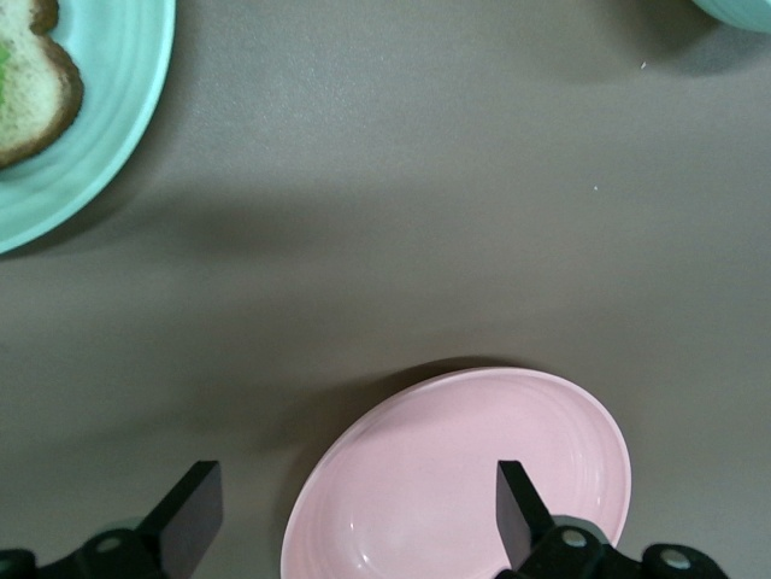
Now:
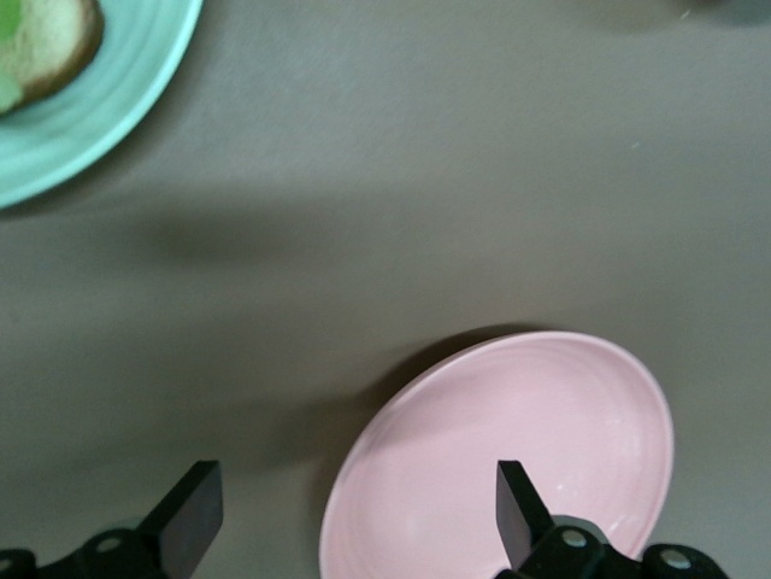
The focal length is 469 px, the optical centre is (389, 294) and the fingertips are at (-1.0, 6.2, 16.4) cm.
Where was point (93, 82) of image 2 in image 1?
[74, 141]
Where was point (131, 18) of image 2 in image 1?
[109, 82]
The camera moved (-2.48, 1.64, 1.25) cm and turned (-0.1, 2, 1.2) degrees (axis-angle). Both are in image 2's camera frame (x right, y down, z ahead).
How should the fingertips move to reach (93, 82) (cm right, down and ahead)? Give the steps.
In image 1: (74, 141)
Lens distortion: small
Without the rotation = (74, 141) rotated by (0.1, -2, -1.2) degrees = (46, 143)
Parallax in y = 143 - 82 = 61 px
Pixels from centre = 143 - 294 = -151 px
Depth = (focal length * move down - pixels from centre * move ahead) / parallax = (469 * 1.64 - (-151) * 1.25) / 61 = (769.16 - (-188.75)) / 61 = 957.91 / 61 = 15.7 cm
Right of the camera = (x - centre x) * depth / focal length = (93 - 389) * 15.7 / 469 = -9.9 cm
Down from the camera = (y - centre y) * depth / focal length = (82 - 294) * 15.7 / 469 = -7.1 cm
From the fingertips = (right, down, depth) - fingertips = (-9.9, -7.1, 15.7) - (-1.0, 6.2, 16.4) = (-8.9, -13.3, -0.7) cm
Would the fingertips close on that exact spot? no
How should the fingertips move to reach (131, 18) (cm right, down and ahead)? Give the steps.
In image 1: (109, 82)
Lens distortion: small
Without the rotation = (109, 82) rotated by (0.1, -2, -1.2) degrees = (82, 83)
Parallax in y = 83 - 18 = 65 px
Pixels from centre = 83 - 294 = -211 px
Depth = (focal length * move down - pixels from centre * move ahead) / parallax = (469 * 1.64 - (-211) * 1.25) / 65 = (769.16 - (-263.75)) / 65 = 1032.91 / 65 = 15.9 cm
Right of the camera = (x - centre x) * depth / focal length = (131 - 389) * 15.9 / 469 = -8.7 cm
Down from the camera = (y - centre y) * depth / focal length = (18 - 294) * 15.9 / 469 = -9.4 cm
From the fingertips = (right, down, depth) - fingertips = (-8.7, -9.4, 15.9) - (-1.0, 6.2, 16.4) = (-7.7, -15.6, -0.5) cm
Would the fingertips close on that exact spot? no
